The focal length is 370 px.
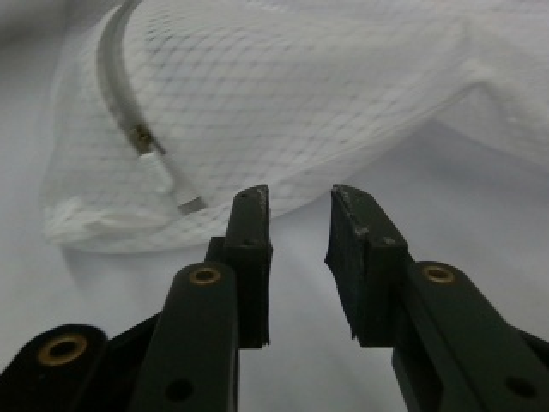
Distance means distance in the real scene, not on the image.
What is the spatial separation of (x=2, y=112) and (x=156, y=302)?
195 mm

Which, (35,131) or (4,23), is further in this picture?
(4,23)

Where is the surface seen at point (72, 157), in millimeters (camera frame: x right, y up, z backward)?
(-85, 21, -157)

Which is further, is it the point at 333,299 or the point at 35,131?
the point at 35,131

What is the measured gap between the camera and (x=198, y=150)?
6.32 inches

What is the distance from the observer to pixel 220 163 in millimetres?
162

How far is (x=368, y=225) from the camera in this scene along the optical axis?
0.262ft

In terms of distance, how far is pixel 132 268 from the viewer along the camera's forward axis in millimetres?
180

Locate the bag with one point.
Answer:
(302, 95)

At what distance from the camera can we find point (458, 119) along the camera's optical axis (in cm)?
16.9

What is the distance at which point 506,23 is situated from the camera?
19.3 cm

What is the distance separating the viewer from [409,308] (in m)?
0.067

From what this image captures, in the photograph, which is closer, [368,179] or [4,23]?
[368,179]

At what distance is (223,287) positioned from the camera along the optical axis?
6.5 cm

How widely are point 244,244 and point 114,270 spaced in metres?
0.131

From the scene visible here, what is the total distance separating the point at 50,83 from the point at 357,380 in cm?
27.4

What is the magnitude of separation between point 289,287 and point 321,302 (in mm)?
15

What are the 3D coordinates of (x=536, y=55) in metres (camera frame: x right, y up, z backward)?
(0.128, 0.073, -0.179)
